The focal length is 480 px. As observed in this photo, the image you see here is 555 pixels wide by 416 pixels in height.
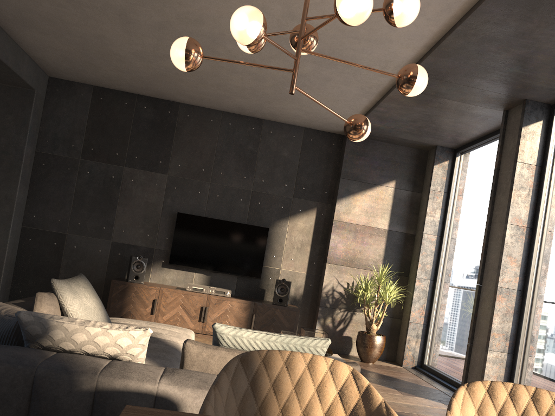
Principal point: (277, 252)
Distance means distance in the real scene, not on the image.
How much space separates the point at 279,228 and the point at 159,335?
331 centimetres

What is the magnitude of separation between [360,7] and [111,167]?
16.3 feet

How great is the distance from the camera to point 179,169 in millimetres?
6574

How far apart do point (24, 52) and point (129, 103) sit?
1349 mm

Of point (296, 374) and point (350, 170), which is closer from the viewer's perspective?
point (296, 374)

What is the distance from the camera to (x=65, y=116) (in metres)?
6.41

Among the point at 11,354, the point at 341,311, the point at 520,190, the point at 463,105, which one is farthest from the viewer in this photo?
the point at 341,311

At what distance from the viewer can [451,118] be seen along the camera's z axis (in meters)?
5.38

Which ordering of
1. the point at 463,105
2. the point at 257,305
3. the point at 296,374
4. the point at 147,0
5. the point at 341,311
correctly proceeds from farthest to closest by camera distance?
the point at 341,311
the point at 257,305
the point at 463,105
the point at 147,0
the point at 296,374

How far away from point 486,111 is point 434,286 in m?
2.37

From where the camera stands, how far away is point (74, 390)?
168 centimetres

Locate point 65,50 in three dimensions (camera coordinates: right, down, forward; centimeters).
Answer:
(-238, -226, 538)

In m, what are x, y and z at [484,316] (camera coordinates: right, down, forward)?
(2.03, 0.63, 4.68)

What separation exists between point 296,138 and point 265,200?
0.99m

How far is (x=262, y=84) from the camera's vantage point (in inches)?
213

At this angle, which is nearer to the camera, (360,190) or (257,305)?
(257,305)

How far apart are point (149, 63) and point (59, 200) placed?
2301 mm

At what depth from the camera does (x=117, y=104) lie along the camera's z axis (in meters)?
6.49

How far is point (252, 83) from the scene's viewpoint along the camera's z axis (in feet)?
17.8

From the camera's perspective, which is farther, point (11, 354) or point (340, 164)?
point (340, 164)

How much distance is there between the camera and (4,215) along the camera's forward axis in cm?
603

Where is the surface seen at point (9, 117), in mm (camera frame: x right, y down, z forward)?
(-3387, -1695, 6049)

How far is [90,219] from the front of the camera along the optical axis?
21.1 feet
